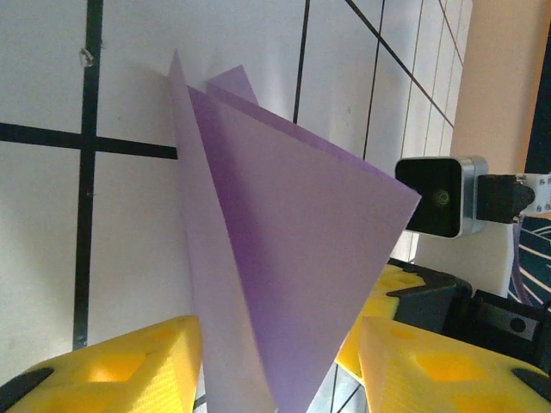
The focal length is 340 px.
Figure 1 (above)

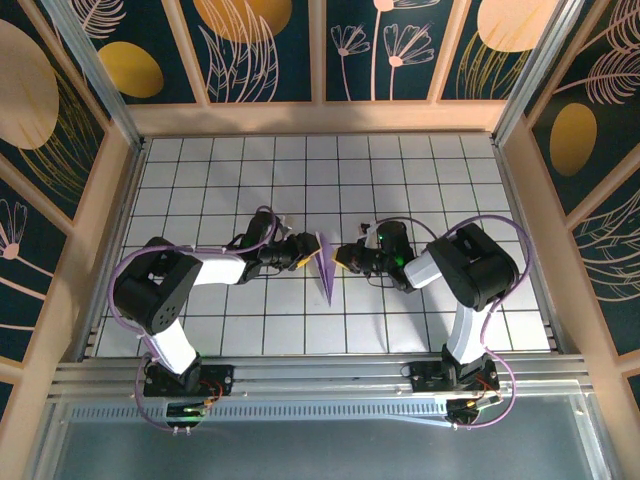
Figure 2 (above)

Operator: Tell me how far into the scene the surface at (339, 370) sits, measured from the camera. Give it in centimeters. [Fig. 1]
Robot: Approximately 28 cm
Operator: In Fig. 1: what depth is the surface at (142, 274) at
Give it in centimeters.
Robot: Approximately 11 cm
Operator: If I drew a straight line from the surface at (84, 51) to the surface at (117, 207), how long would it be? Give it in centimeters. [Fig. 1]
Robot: Approximately 4 cm
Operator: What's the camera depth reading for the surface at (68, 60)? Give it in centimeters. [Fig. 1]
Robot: Approximately 8 cm
